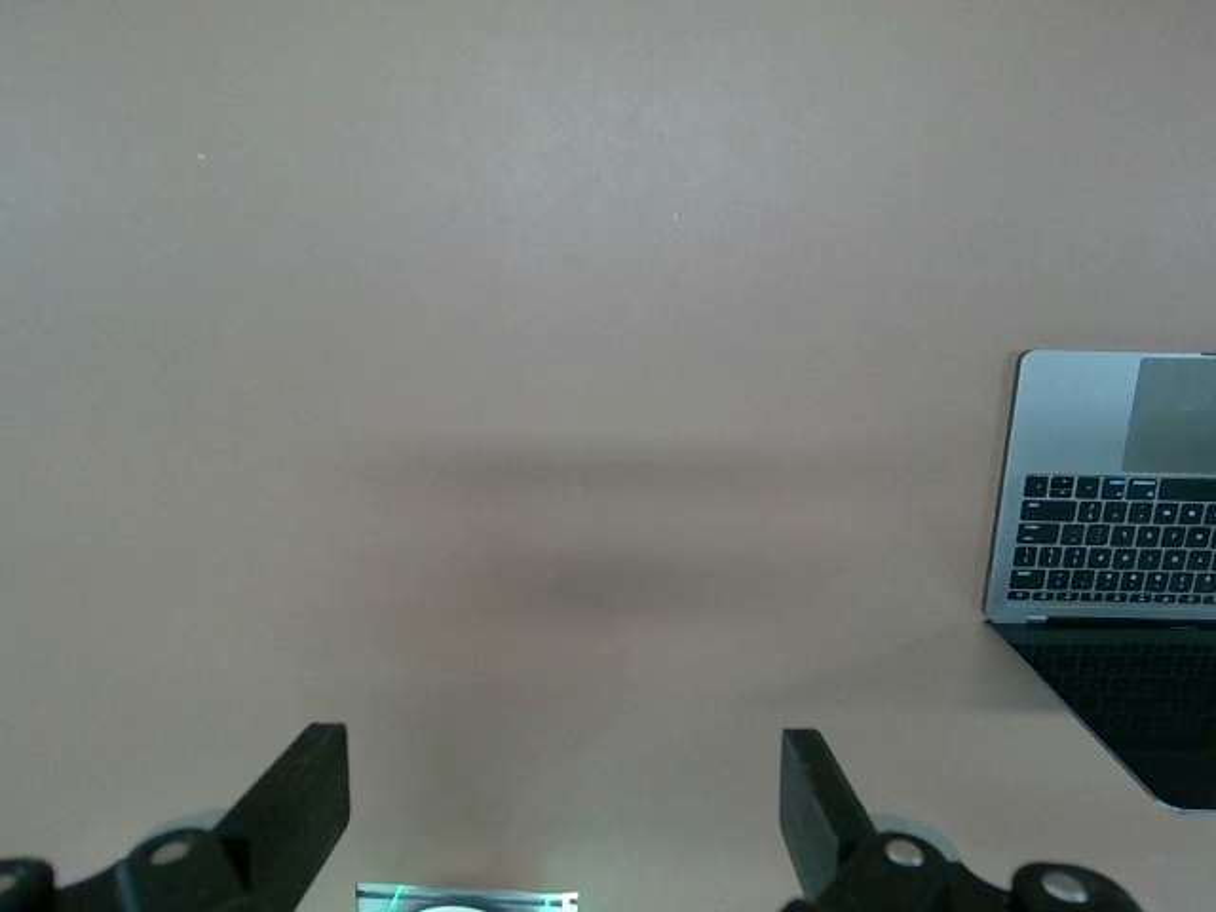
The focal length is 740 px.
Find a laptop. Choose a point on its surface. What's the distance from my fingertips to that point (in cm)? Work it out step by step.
Where the fingertips would meet: pixel (567, 742), depth ≈ 16.4 cm
Laptop: pixel (1099, 593), depth ≈ 56.5 cm
Forward = object depth - fingertip depth = 56.5 - 16.4 = 40.1 cm
Right of the fingertips ≈ 38.6 cm
Down from the fingertips ≈ 3.8 cm
Distance = √(forward² + right² + down²) = √(40.1² + 38.6² + 3.8²) = 55.8 cm
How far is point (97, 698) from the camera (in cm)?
60.4
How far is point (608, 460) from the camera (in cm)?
55.0
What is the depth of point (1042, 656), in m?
0.527
